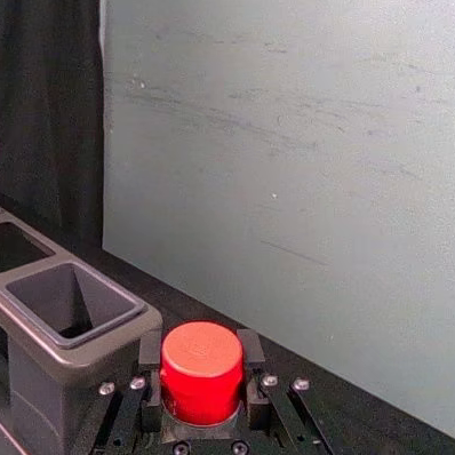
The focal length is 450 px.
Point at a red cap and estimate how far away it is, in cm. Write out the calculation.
Pixel: (200, 373)
Endpoints: (160, 373), (244, 373)
Apparent size = 244 - 160 = 84 px
True size ≈ 2.5 cm
Depth = focal length · true size / apparent size = 450 · 2.5 / 84 = 13.4 cm
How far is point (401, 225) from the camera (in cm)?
64.5
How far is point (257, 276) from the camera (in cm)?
82.6
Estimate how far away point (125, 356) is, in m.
0.21
